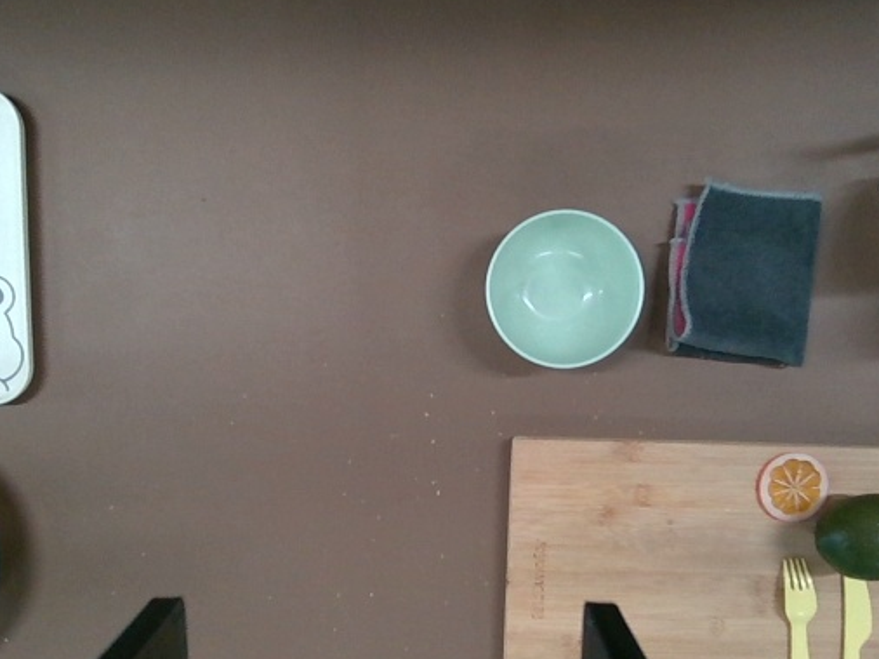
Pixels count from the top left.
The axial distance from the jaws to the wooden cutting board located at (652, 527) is 38.6 cm.
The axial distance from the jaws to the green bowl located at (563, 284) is 39.6 cm.
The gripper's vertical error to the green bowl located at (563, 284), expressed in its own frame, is 8.7 cm up.
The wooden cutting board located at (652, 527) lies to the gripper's right.
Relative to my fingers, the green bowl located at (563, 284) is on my right.
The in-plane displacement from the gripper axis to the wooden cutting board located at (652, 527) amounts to 19.6 cm right and 11.5 cm down.
